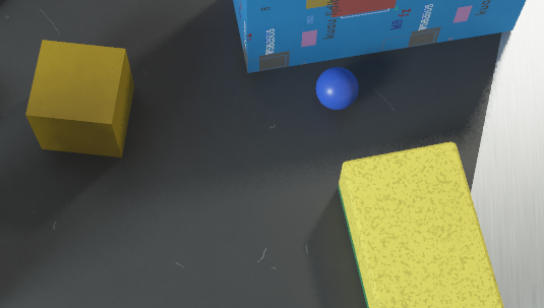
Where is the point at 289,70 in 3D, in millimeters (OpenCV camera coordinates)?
(11, -52, 649)

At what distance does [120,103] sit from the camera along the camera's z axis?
0.60 metres

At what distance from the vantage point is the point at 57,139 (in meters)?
0.61

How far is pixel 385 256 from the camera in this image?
1.852 feet

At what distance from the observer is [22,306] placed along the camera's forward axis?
589 mm

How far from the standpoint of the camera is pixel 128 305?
23.20 inches

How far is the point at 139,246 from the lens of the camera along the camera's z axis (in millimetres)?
603

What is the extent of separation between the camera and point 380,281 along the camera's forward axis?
1.834 feet

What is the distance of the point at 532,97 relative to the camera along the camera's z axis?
2.114 feet

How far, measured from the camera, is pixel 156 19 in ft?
2.17
